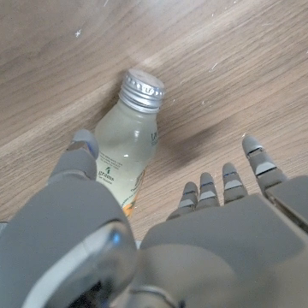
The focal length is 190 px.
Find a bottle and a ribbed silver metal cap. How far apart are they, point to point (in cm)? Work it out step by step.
Bottle: at (121, 148), depth ≈ 16.4 cm
Ribbed silver metal cap: at (144, 86), depth ≈ 14.8 cm
Gap across the image ≈ 4.8 cm
Depth gap = 16.4 − 14.8 = 1.6 cm
Distance = √(gap across the image² + depth gap²) = √(4.8² + 1.6²) = 5.1 cm
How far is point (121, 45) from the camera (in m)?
0.173
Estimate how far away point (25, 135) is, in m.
0.211
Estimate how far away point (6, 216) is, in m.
0.277
